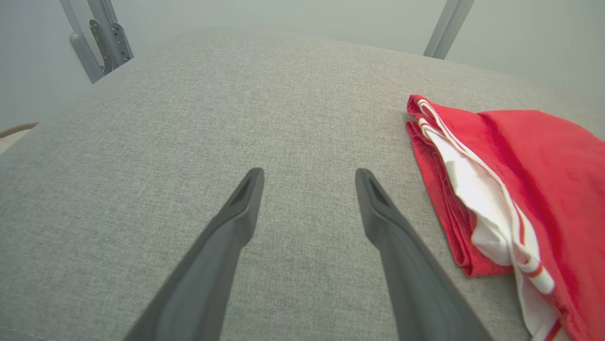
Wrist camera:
**Question:** Find the depth of the point at (159, 103). Report lengths in centimetres. Number only.
**Answer:** 22.6

**Question:** What distance is the point at (147, 19) from the camera at (centimetres)? Number only.
**Answer:** 69.0

**Question:** camera distance: the point at (424, 19) less than the point at (206, 260)? Return a boolean.
**Answer:** false

**Question:** Give the depth of the point at (386, 219) relative to the camera. Report lengths in centimetres. Number only.
**Answer:** 7.8

